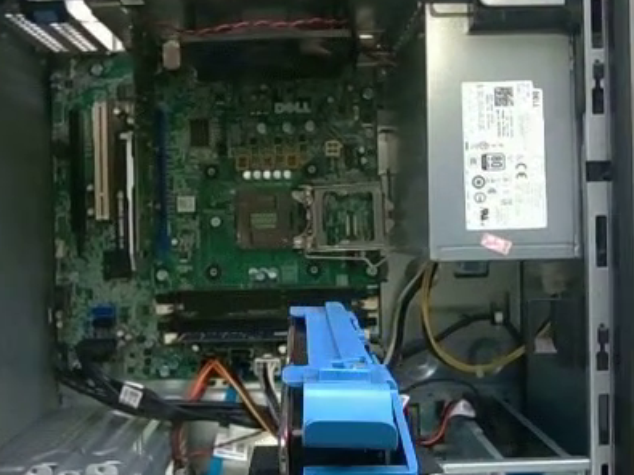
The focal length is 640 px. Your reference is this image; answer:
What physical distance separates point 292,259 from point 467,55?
204 millimetres

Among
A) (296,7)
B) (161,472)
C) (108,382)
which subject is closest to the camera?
(296,7)

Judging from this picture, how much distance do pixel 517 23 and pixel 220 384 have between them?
0.297m

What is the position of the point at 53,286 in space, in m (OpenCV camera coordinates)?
(-0.195, 0.036, 0.464)

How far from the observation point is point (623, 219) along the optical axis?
1.064 ft

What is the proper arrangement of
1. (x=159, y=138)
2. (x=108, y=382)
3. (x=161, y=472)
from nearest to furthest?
(x=161, y=472), (x=108, y=382), (x=159, y=138)

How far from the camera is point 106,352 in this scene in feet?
1.509

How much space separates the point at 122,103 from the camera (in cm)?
46.9

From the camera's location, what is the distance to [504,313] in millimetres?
491

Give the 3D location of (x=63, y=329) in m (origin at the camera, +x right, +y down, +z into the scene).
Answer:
(-0.190, 0.069, 0.470)

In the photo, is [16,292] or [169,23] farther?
[16,292]

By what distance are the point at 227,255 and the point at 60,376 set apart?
0.143 metres

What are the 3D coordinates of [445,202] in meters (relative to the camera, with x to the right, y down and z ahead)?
(0.067, -0.018, 0.337)

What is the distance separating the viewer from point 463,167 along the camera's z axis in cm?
33.7

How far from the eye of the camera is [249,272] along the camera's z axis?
0.474 meters

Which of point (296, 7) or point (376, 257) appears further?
point (376, 257)

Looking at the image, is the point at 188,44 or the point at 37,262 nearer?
the point at 188,44

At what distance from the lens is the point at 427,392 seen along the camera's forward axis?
483 mm

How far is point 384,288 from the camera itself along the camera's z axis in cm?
48.5

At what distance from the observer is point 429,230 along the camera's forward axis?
1.108 ft

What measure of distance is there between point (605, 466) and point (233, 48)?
0.297 meters

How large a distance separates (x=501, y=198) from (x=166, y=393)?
11.09 inches

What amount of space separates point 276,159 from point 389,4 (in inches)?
6.53
